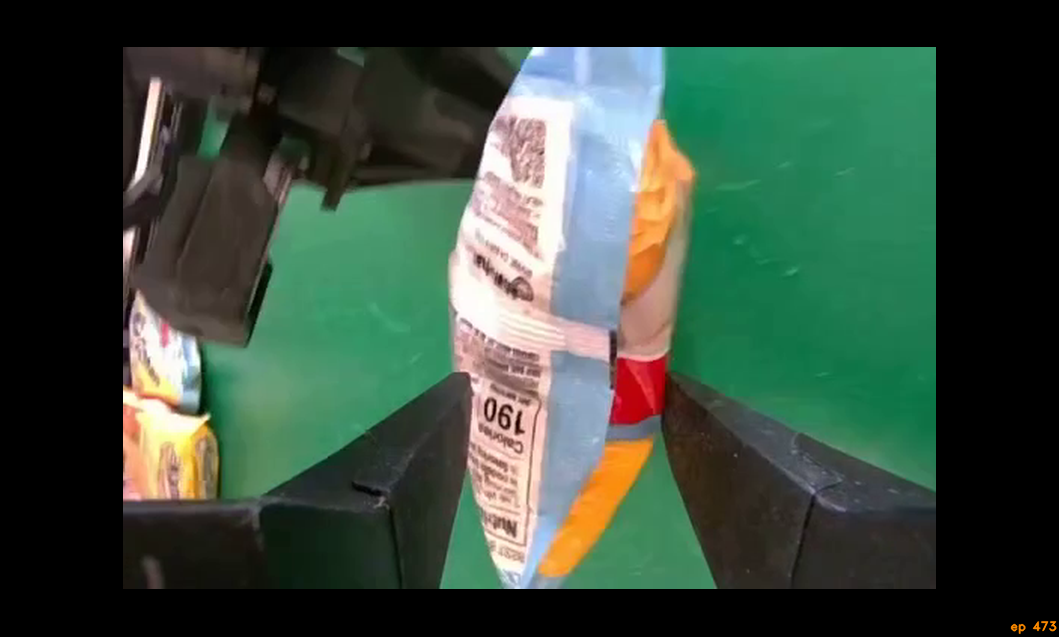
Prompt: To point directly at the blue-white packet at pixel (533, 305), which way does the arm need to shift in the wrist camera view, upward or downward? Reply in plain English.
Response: Up, in the image.

